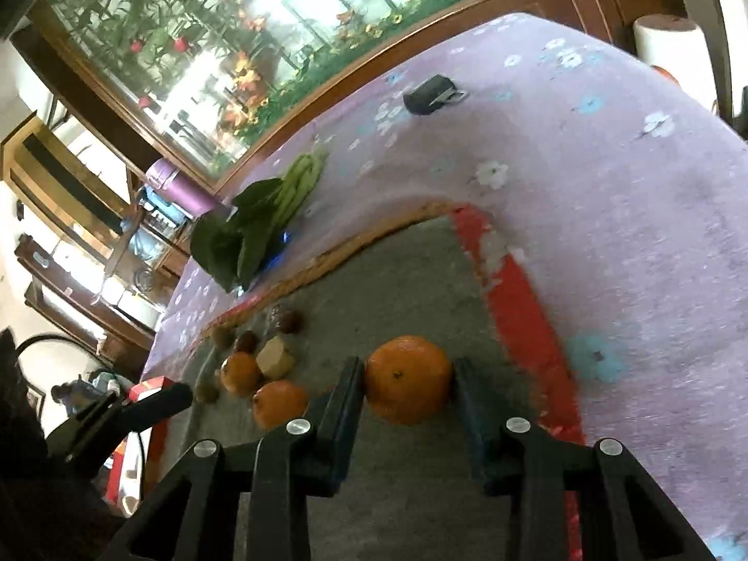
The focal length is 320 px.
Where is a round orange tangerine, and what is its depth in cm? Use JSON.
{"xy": [408, 378], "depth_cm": 10.7}
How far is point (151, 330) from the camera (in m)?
1.007
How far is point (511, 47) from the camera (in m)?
0.291
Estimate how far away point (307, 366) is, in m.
0.192
